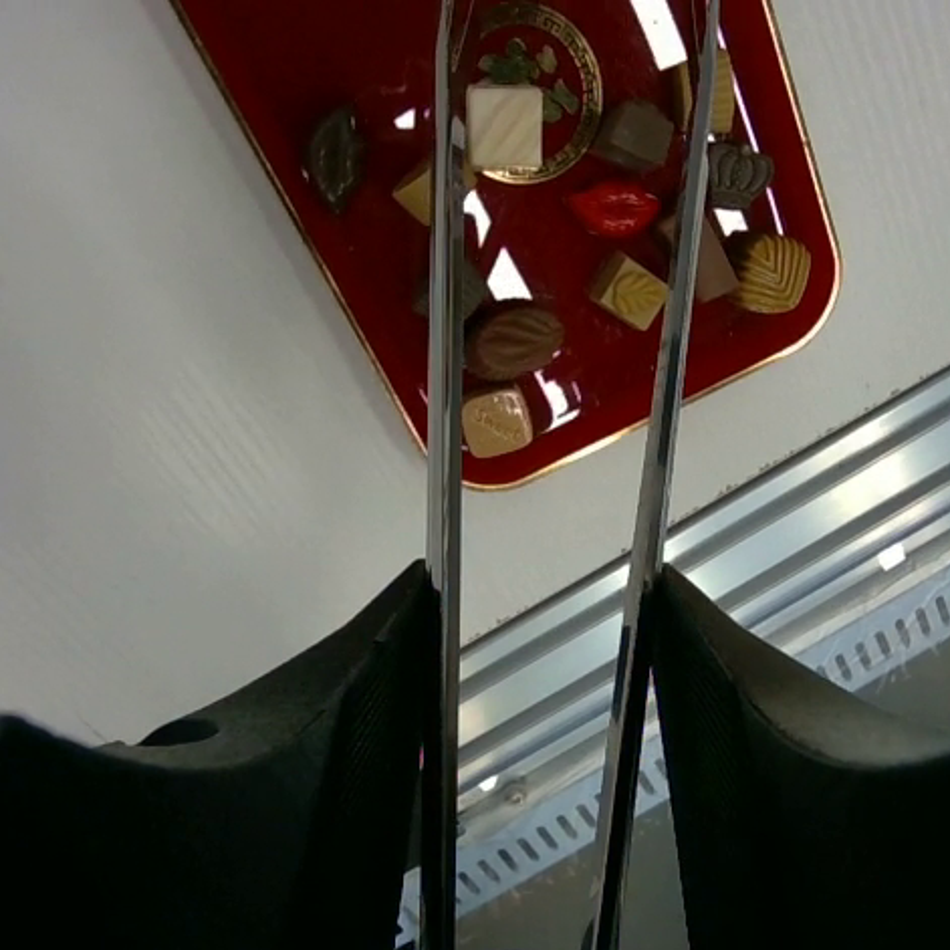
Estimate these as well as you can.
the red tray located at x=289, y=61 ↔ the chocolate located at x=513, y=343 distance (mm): 112
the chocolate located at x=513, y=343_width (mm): 23
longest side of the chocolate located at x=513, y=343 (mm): 35
